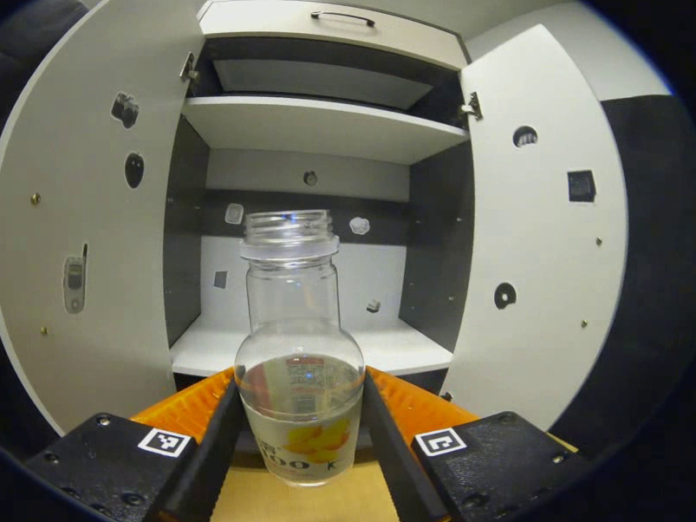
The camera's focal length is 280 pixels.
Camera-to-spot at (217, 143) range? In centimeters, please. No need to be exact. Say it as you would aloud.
Forty-nine centimetres.
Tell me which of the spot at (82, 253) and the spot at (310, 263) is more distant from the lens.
The spot at (82, 253).
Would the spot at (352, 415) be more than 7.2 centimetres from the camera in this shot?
Yes.
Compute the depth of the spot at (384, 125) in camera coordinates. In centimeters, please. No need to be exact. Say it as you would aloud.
Forty-one centimetres.
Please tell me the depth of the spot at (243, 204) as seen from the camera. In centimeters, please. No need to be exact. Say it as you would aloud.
Fifty-six centimetres.
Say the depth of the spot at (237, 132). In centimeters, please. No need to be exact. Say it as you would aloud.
Forty-three centimetres.
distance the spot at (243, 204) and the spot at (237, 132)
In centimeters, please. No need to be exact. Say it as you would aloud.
Nineteen centimetres.
